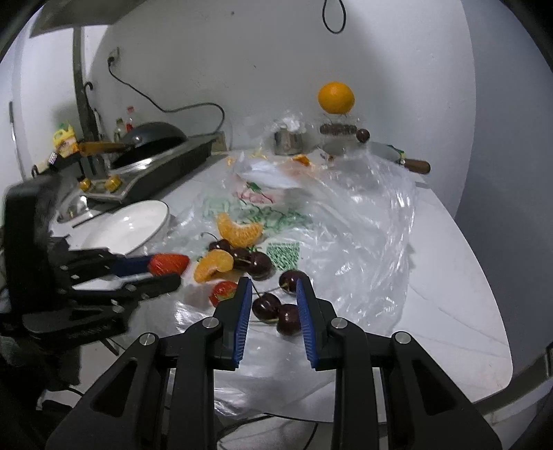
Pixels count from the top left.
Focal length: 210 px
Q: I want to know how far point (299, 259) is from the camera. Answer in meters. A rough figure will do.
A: 0.25
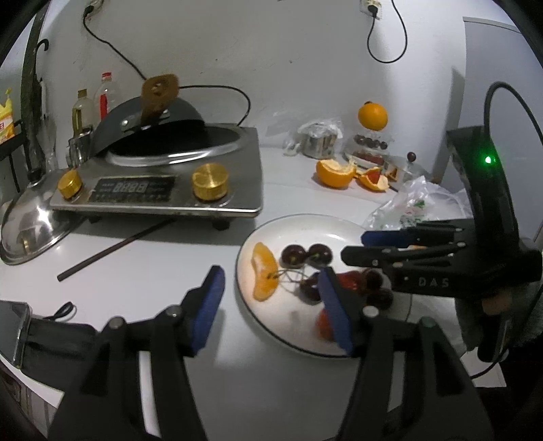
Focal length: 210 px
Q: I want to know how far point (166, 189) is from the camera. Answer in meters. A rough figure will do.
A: 0.22
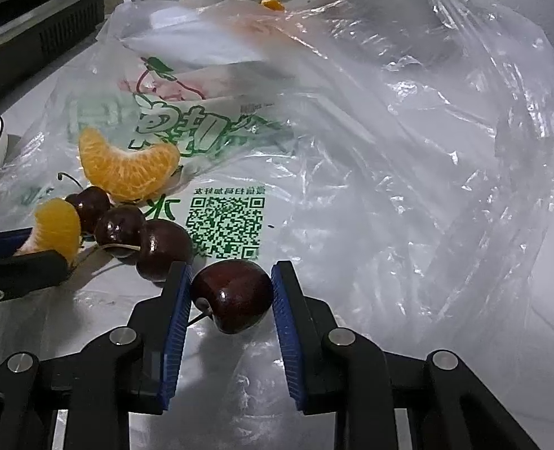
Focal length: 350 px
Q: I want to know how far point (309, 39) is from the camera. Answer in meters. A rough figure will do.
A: 0.14
